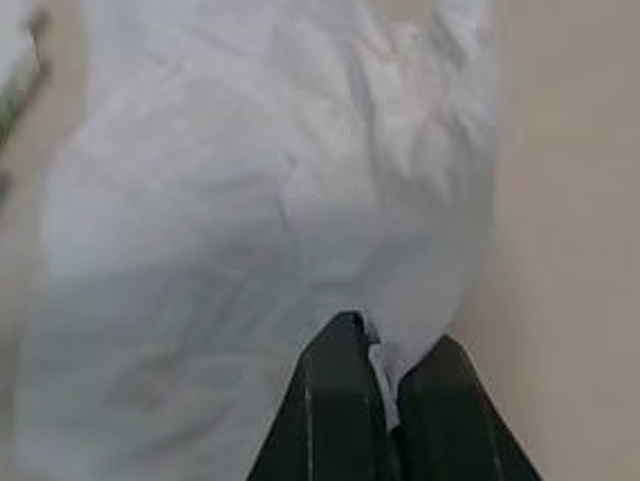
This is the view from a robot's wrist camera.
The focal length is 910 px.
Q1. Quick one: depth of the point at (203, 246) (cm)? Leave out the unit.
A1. 12.3

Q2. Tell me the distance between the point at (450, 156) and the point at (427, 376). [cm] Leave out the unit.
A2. 3.4

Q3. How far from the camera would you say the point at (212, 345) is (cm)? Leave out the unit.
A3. 11.6

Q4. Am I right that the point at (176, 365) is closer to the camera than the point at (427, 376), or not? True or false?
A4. False

